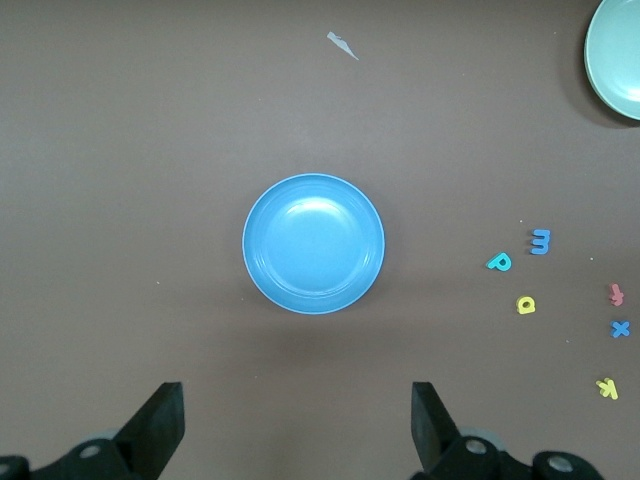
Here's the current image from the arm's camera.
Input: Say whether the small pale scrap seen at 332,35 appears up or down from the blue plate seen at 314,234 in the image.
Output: Up
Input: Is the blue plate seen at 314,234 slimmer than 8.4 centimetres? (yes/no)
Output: No
